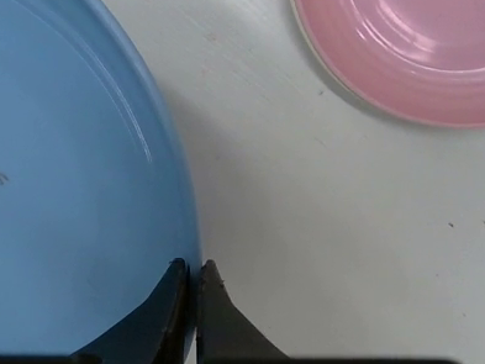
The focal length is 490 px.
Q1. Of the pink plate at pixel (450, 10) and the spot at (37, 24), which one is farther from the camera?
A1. The pink plate at pixel (450, 10).

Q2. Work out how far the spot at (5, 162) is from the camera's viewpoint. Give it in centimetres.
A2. ~17.2 centimetres.

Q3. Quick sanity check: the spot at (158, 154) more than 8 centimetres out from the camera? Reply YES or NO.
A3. YES.

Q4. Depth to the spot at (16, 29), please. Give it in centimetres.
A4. ~16.2 centimetres.

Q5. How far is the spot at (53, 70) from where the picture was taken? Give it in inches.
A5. ~6.4 inches.

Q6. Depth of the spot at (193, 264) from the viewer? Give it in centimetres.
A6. ~16.2 centimetres.

